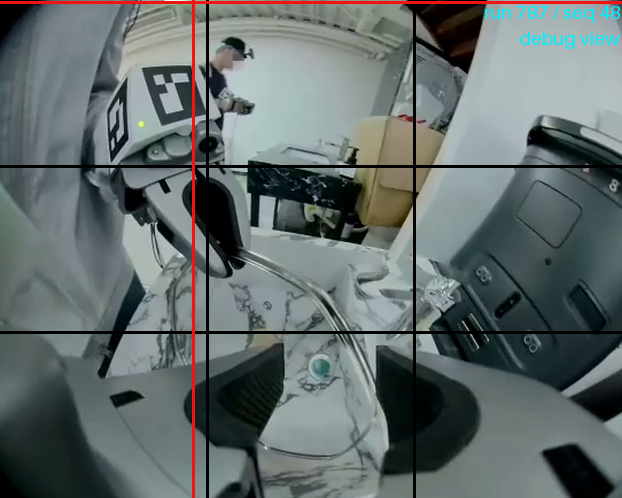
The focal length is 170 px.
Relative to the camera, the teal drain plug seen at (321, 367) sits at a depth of 0.325m.
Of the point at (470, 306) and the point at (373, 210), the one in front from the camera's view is the point at (470, 306).
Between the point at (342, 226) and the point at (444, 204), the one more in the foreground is the point at (444, 204).
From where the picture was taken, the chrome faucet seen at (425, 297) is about 0.181m away.
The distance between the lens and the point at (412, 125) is 0.514m.
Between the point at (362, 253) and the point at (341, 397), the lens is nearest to the point at (341, 397).
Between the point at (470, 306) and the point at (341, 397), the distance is 0.473m.
